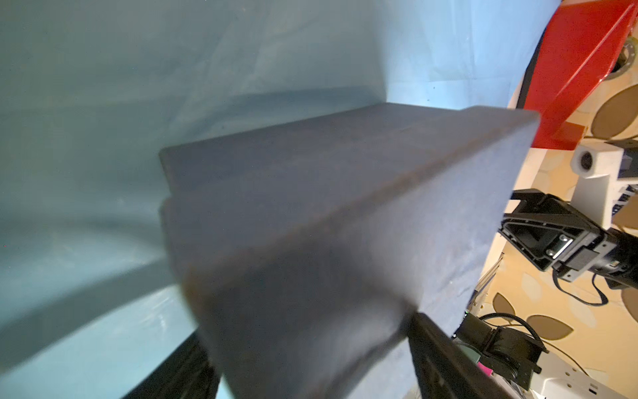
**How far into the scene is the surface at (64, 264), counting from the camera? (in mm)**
76mm

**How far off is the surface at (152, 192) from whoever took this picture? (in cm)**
8.4cm

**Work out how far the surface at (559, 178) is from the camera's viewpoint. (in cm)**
56.7cm

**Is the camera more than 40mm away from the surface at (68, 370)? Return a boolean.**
true

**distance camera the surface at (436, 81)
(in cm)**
16.3cm

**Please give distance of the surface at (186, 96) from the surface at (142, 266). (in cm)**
6.6cm

